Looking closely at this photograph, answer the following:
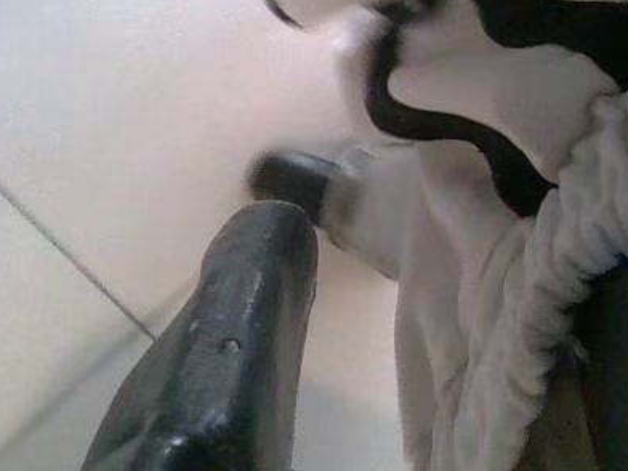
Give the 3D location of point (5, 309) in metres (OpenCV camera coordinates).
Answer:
(-0.279, 0.066, 0.625)

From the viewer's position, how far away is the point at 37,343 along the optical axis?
63.3 centimetres

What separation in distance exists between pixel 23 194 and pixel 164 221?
126 mm

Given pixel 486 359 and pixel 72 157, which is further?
pixel 72 157

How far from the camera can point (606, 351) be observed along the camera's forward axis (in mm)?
76

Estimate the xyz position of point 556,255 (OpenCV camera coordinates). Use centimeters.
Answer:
(2.9, 0.3, 7.7)

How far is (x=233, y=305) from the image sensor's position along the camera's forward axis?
2.83 inches

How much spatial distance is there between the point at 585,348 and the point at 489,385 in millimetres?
15

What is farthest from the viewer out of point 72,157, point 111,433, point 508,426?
point 72,157

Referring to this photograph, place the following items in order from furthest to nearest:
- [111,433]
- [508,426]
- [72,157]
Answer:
1. [72,157]
2. [508,426]
3. [111,433]

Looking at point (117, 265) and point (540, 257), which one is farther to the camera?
point (117, 265)

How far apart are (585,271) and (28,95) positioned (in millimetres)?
615

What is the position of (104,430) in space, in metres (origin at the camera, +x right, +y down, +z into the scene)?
(-0.019, 0.018, 0.064)

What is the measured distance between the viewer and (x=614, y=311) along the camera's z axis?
75 mm

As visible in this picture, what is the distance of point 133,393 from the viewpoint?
65 millimetres

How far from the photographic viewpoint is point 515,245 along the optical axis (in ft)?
0.288

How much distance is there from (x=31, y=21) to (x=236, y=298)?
2.003ft

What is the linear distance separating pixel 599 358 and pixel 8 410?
25.96 inches

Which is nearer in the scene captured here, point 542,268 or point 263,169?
point 542,268

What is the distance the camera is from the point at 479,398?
93mm

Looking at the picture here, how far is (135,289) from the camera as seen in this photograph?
2.098 feet

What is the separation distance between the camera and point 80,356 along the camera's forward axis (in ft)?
2.106

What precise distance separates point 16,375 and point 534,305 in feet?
2.103
